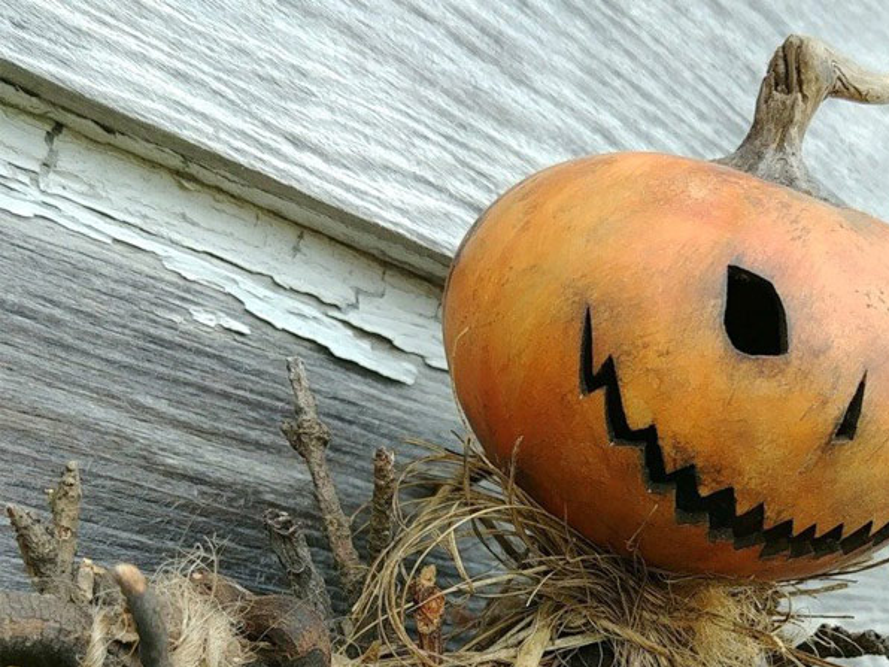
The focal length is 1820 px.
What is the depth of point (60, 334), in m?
0.431
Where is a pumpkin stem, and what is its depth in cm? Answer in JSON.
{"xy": [801, 102], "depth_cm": 43.2}
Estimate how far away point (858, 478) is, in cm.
39.4
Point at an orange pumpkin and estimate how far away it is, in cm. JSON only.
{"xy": [712, 363], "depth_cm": 38.1}
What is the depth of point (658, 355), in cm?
38.1
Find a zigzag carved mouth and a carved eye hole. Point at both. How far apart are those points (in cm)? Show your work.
Zigzag carved mouth: pixel (724, 497), depth: about 39.2 cm
Carved eye hole: pixel (754, 314), depth: about 42.0 cm
Offset across the image: about 4.5 cm
Depth offset = 42.0 - 39.2 = 2.8 cm
Distance = sqrt(offset across the image^2 + depth offset^2) = sqrt(4.5^2 + 2.8^2) = 5.3 cm
